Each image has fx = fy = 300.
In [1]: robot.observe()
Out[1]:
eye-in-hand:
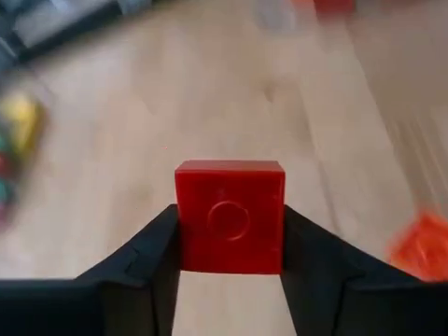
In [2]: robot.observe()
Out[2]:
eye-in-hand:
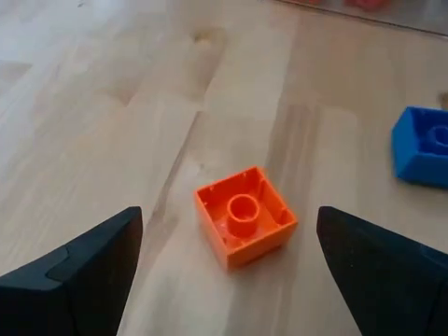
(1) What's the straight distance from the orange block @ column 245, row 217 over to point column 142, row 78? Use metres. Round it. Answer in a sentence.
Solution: I'd say 0.14 meters.
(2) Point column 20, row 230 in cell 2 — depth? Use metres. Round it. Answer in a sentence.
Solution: The camera is 0.14 meters from point column 20, row 230 in cell 2.
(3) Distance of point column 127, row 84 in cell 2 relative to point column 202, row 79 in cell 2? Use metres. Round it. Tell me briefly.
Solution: Roughly 0.05 meters in a straight line.
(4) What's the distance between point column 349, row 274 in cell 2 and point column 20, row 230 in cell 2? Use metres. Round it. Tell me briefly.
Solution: Looks like 0.14 meters.
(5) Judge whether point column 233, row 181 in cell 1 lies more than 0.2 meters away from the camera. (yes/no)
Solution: No
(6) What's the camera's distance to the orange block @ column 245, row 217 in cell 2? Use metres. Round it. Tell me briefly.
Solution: Depth: 0.13 meters.
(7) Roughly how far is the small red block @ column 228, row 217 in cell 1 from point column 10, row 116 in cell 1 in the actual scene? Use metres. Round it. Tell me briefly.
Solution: Around 0.43 meters.
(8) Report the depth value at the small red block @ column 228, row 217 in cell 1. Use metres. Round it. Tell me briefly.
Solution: Looks like 0.09 meters.
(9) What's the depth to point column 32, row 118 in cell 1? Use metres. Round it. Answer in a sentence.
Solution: It's 0.39 meters away.
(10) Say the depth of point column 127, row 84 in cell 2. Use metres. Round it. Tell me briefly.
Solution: Maybe 0.21 meters.
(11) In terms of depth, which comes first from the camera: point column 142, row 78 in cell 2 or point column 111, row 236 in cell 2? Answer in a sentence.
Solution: It's point column 111, row 236 in cell 2.
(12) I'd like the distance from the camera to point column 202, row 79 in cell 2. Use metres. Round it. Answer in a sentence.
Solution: I'd estimate 0.21 meters.
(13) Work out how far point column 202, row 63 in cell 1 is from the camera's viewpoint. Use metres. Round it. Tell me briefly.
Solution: 0.32 meters.
